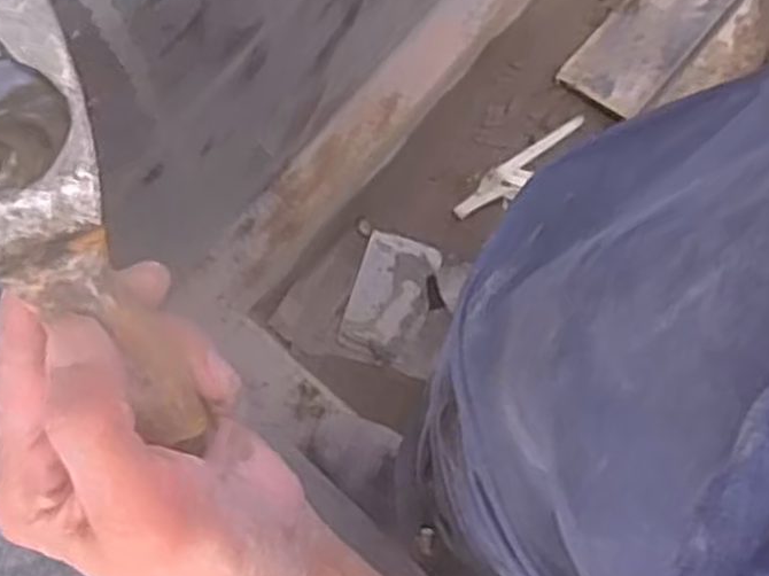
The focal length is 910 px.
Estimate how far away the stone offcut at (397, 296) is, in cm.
165.9
